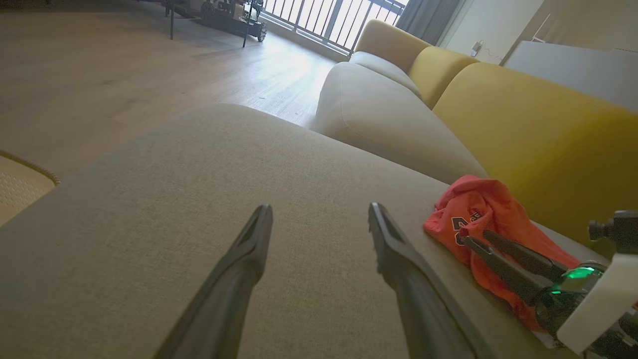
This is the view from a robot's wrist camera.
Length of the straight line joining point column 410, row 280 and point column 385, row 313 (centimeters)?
16.4 centimeters

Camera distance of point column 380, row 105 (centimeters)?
86.1 centimeters

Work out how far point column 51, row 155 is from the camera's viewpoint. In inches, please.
25.4 inches

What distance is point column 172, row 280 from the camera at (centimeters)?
17.3 centimeters

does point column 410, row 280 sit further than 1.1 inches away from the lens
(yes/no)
Yes

